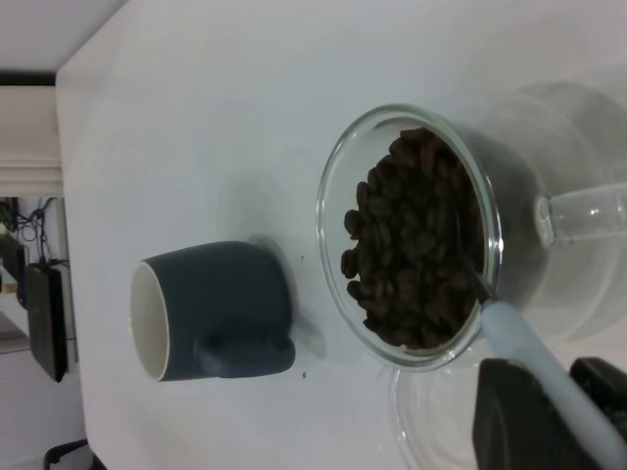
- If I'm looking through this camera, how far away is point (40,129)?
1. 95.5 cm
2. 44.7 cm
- 1
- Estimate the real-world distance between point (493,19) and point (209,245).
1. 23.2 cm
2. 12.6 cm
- 1
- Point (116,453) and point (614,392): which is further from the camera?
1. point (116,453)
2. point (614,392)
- 1
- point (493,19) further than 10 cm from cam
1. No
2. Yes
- 2
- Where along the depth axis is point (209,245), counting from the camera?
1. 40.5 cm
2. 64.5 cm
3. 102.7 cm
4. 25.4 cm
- 1
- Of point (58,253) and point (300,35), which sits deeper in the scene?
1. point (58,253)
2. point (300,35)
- 1
